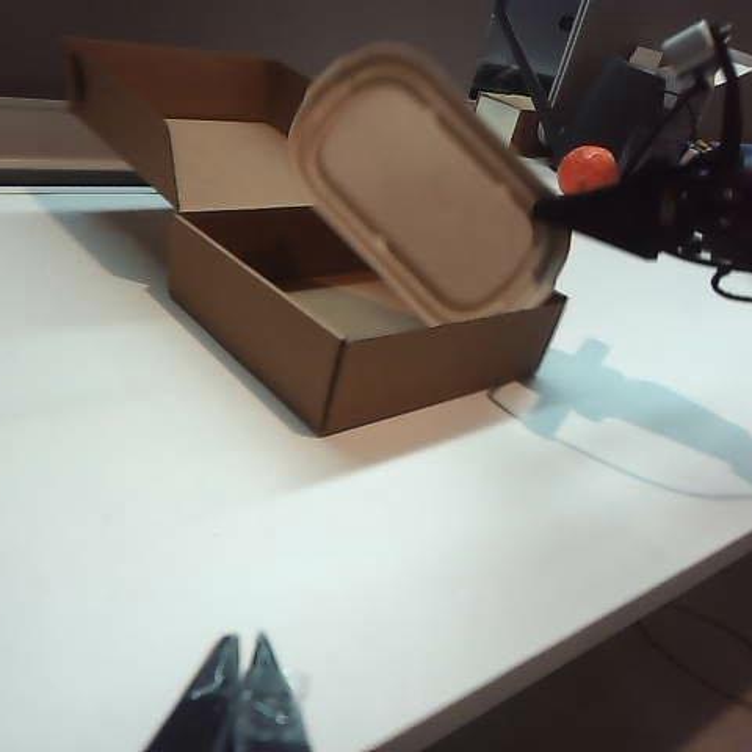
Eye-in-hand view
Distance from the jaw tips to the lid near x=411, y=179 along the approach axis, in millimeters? 414
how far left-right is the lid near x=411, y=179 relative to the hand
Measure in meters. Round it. right by 0.07
